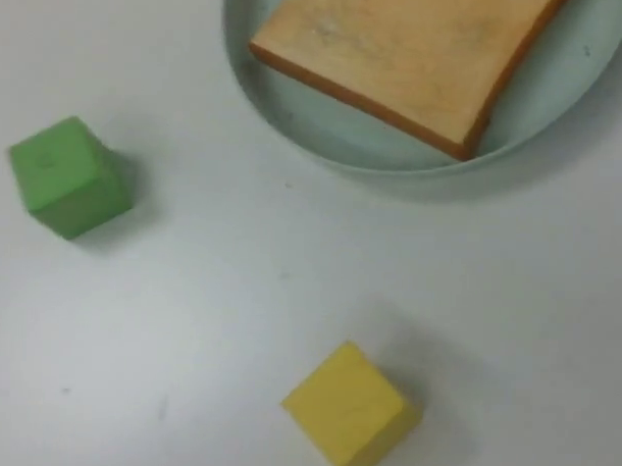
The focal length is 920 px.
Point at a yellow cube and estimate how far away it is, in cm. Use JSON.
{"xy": [349, 407], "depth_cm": 34.1}
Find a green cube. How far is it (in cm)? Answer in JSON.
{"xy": [76, 196], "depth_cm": 40.0}
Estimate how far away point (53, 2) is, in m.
0.478
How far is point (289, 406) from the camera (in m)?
0.346
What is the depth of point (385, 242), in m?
0.397
